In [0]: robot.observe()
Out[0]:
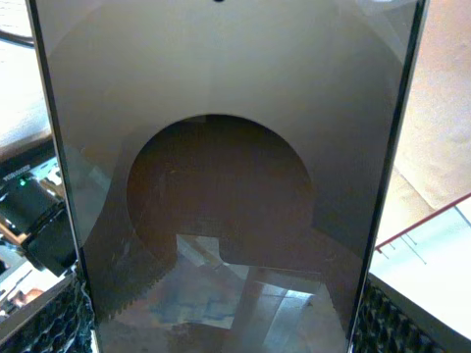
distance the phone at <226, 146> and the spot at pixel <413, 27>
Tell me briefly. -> Approximately 4.6 cm.
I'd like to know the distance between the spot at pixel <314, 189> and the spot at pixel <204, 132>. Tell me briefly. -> approx 3.0 cm
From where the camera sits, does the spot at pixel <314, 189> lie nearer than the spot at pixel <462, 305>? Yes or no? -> Yes
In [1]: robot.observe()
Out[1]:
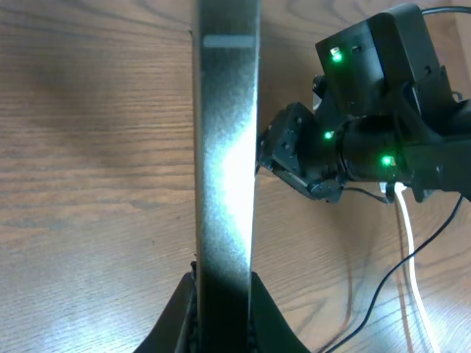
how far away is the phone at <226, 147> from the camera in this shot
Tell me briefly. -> About 5.7 cm.
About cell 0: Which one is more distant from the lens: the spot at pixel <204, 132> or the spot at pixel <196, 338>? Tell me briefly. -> Looks like the spot at pixel <196, 338>.
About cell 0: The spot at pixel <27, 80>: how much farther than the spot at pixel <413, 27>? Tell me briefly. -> By about 24.9 cm.
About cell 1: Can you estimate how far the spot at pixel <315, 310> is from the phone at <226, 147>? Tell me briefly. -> About 44.3 cm.
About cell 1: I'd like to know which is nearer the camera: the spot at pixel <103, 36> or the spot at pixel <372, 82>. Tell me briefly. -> The spot at pixel <372, 82> is in front.
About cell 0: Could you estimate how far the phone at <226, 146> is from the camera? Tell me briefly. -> About 7.7 cm.
